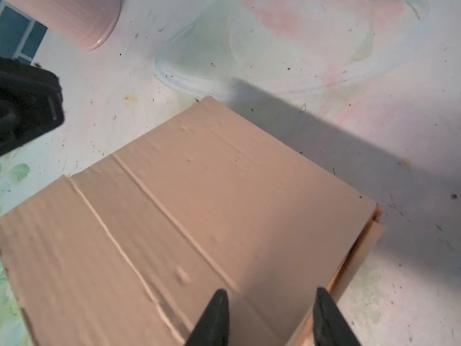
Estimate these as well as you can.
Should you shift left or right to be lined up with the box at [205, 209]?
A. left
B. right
A. left
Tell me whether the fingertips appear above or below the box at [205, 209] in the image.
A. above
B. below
B. below
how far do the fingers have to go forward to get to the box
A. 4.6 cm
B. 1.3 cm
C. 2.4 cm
A. 4.6 cm
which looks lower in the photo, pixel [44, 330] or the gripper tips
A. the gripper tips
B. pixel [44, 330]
B. pixel [44, 330]
